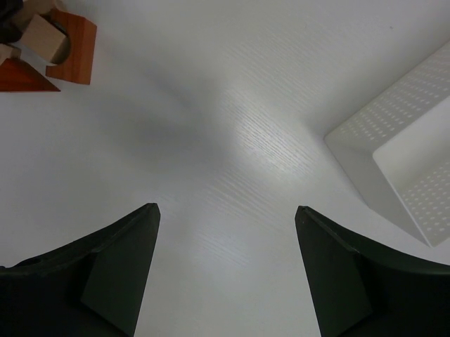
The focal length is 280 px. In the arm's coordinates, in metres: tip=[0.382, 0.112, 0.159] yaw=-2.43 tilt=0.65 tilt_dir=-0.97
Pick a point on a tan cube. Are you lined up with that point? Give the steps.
Tan cube: pixel (43, 38)
Spot straight below the gripper: (213, 158)
Gap right in the image ~ -0.154 m
Gap up in the image ~ 0.120 m
Image right, in the arm's axes = (cos(yaw), sin(yaw)) = (cos(-2.43), sin(-2.43)) = (-0.757, -0.653)
Image up, in the arm's axes = (-sin(yaw), cos(yaw)) = (0.653, -0.757)
Move = gap right * image right + gap up * image up = -0.154 * (-0.757, -0.653) + 0.120 * (0.653, -0.757) = (0.195, 0.010) m
New position = tip + move = (0.382, 0.112) + (0.195, 0.010) = (0.577, 0.122) m
Distance to move = sqrt(0.195**2 + 0.010**2) = 0.195 m
Lined up (within 0.02 m)? 0.195 >= 0.02, so no
